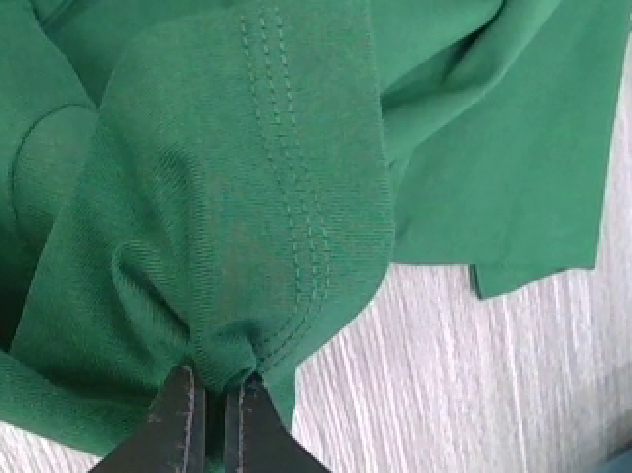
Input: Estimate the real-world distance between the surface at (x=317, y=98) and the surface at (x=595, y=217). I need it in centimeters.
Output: The surface at (x=317, y=98) and the surface at (x=595, y=217) sit about 27.9 centimetres from each other.
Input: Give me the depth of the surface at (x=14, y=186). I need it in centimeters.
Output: The surface at (x=14, y=186) has a depth from the camera of 22.9 centimetres.
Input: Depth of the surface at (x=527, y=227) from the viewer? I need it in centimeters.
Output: The distance from the camera to the surface at (x=527, y=227) is 36.5 centimetres.
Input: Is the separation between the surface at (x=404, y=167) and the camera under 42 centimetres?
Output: yes
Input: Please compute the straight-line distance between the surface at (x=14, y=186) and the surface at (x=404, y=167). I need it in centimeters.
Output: Going straight from the surface at (x=14, y=186) to the surface at (x=404, y=167) covers 16.1 centimetres.
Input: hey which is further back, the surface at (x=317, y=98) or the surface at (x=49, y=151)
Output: Out of the surface at (x=317, y=98) and the surface at (x=49, y=151), the one further from the camera is the surface at (x=49, y=151).
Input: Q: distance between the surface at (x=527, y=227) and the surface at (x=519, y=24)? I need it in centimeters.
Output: The Euclidean distance from the surface at (x=527, y=227) to the surface at (x=519, y=24) measures 9.9 centimetres.
